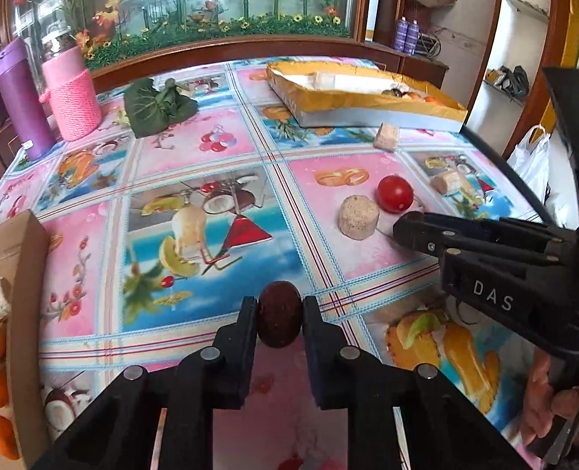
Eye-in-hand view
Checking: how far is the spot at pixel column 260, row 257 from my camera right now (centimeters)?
16.7 cm
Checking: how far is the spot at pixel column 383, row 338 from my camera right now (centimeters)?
13.5 cm
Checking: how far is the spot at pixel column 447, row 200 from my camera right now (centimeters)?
22.0 cm
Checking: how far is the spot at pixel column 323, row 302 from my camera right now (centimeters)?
15.0 cm
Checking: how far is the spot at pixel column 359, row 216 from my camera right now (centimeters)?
16.9 cm
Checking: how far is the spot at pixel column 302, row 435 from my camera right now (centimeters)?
9.9 cm
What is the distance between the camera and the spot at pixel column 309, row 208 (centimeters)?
19.6 cm
